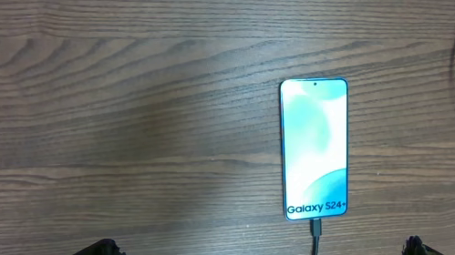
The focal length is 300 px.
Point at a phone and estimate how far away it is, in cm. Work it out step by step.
Location: (314, 96)
Opposite edges: (314, 78), (314, 218)
Size in the image = 218 − 78 = 140 px
Physical size ≈ 15.7 cm
Depth = focal length × physical size / size in the image = 300 × 15.7 / 140 = 33.6 cm
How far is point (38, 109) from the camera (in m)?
0.283
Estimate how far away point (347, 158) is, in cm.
33.9
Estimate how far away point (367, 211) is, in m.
0.366
